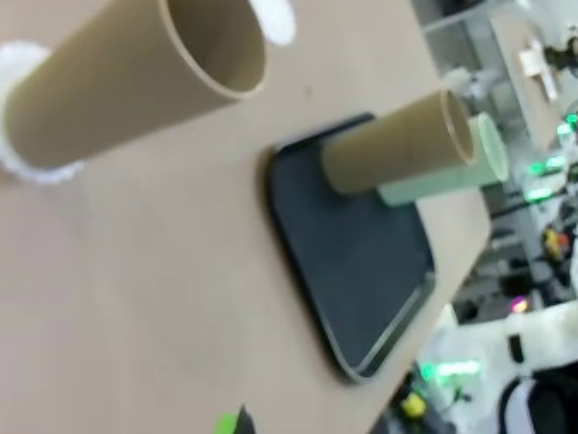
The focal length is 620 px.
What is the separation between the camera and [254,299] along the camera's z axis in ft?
1.768

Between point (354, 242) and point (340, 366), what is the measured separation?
0.155m

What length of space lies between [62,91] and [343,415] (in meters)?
0.417

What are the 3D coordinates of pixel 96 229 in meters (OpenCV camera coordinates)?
(-0.132, 0.008, 0.417)

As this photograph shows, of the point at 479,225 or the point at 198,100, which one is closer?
the point at 198,100

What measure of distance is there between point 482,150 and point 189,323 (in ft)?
1.397

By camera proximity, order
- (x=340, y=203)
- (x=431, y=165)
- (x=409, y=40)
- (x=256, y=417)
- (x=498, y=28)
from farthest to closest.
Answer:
(x=498, y=28)
(x=409, y=40)
(x=340, y=203)
(x=431, y=165)
(x=256, y=417)

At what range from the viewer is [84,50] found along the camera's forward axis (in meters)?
0.315

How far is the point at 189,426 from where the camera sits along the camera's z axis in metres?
0.435

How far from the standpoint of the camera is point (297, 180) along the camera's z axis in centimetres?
65.1

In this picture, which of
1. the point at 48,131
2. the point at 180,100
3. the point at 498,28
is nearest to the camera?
the point at 180,100

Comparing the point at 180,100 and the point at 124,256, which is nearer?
the point at 180,100

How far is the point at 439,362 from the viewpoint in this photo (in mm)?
1141

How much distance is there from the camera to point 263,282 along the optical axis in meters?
0.558

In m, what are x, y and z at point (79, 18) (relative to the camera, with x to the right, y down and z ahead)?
(-0.163, -0.150, 0.448)

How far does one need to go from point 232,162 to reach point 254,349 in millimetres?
168

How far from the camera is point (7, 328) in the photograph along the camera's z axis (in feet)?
1.109

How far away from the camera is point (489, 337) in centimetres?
110.7

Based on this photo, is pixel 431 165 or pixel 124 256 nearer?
pixel 124 256

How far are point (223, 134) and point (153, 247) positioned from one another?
0.151 m

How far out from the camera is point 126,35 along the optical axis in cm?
29.4

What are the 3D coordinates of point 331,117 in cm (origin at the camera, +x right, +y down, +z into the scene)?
(5.1, -12.2, 76.1)

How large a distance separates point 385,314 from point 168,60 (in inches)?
20.06
